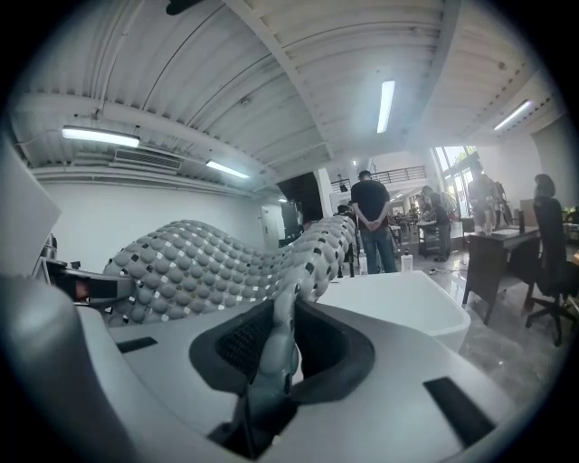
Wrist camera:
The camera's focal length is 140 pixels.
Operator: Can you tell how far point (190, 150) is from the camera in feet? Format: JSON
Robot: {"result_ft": 6.6}
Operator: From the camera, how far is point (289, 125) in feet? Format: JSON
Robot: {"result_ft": 6.5}
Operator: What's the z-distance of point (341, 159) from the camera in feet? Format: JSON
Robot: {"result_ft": 10.2}
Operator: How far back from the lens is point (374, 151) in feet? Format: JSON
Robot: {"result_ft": 9.0}
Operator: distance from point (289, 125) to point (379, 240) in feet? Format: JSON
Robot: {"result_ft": 7.6}
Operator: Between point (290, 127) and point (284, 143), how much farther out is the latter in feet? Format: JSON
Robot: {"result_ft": 1.5}
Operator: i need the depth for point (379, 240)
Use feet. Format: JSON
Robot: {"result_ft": 5.1}
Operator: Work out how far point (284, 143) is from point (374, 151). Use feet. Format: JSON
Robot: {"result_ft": 7.4}
